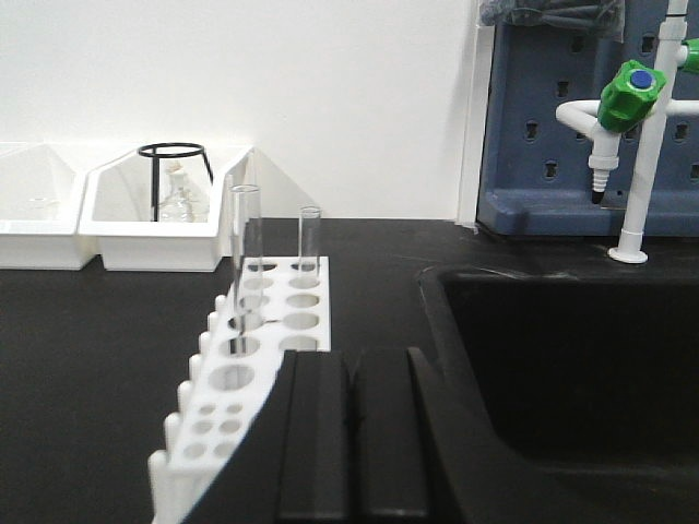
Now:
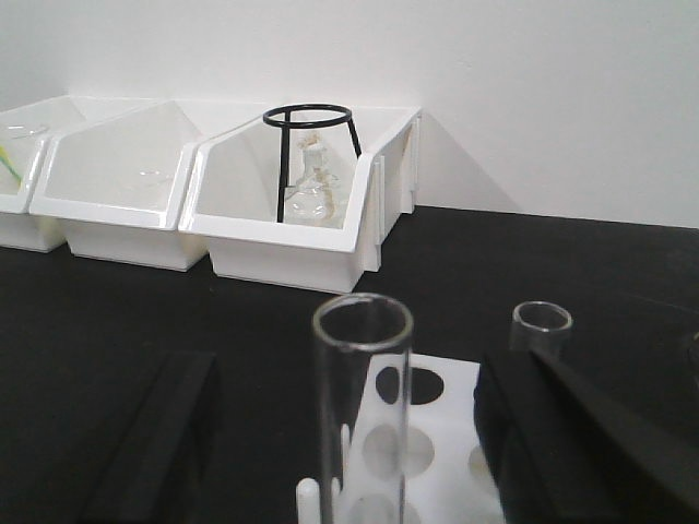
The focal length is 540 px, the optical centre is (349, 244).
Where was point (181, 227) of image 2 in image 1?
[81, 231]
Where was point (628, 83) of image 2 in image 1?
[384, 128]
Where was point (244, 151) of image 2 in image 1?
[120, 177]
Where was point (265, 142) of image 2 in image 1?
[134, 174]
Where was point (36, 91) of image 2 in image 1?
out of view
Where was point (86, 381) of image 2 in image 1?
[28, 334]
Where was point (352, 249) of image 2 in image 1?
[215, 234]
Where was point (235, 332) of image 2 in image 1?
[133, 298]
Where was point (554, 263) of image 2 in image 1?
[349, 243]
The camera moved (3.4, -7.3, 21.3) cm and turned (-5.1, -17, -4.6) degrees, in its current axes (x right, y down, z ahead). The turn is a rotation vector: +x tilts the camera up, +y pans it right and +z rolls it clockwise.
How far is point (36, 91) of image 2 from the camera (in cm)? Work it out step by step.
Same point in image 1: out of view, so can't triangulate
Depth by eye ≈ 72.4 cm
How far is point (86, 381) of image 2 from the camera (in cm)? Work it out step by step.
Same point in image 1: (28, 334)
Lens distortion: small
Without the rotation = (28, 334) rotated by (5.1, 17, 4.6) degrees = (215, 261)
Shift in x = 215 - 86 = 129 px
Pixels from centre = 215 - 349 = -134 px
Depth = (focal length * move right - pixels from centre * move ahead) / shift = (540 * 3.4 - (-134) * 21.3) / 129 = (1836 - (-2854.2)) / 129 = 4690.2 / 129 = 36.4 cm
